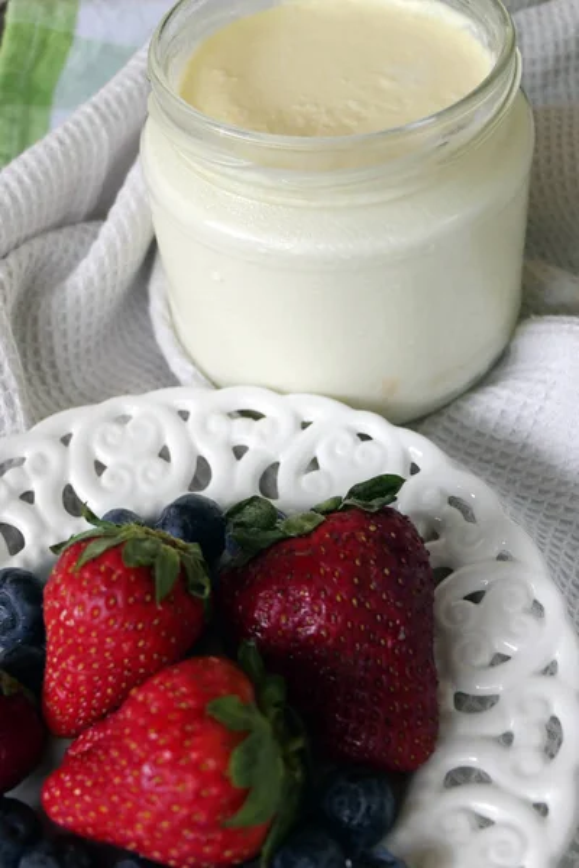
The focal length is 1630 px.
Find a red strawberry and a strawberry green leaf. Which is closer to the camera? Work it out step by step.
Red strawberry: pixel (343, 621), depth ≈ 28.0 cm
Strawberry green leaf: pixel (258, 777), depth ≈ 25.2 cm
Depths: 25.2 < 28.0
Answer: strawberry green leaf
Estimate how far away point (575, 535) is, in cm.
34.8
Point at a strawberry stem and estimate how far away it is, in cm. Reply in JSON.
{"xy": [264, 752], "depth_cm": 25.3}
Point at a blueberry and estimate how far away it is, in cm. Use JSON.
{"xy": [356, 807], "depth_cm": 27.1}
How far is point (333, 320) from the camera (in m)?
0.334
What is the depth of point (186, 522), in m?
0.307
